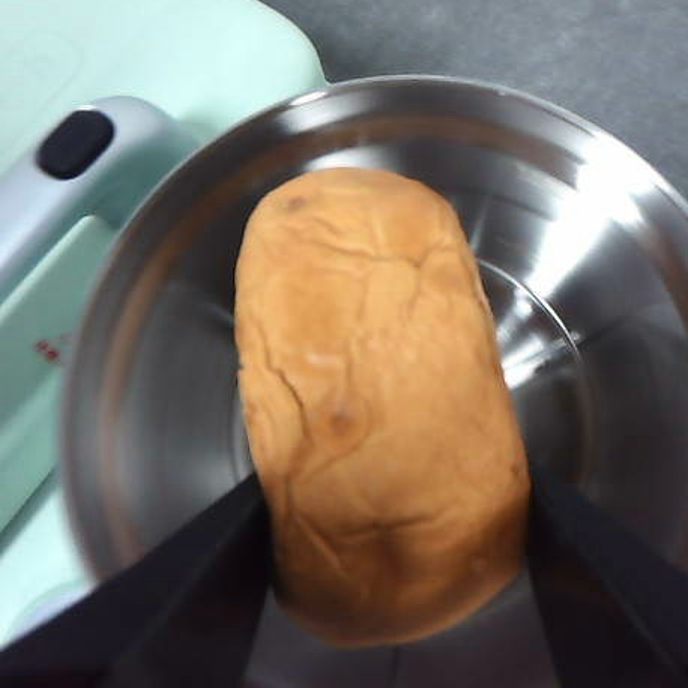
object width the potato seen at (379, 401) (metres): 0.043
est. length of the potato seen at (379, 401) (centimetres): 8.3
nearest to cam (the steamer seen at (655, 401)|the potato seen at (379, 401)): potato
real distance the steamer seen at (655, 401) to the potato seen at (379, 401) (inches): 3.4
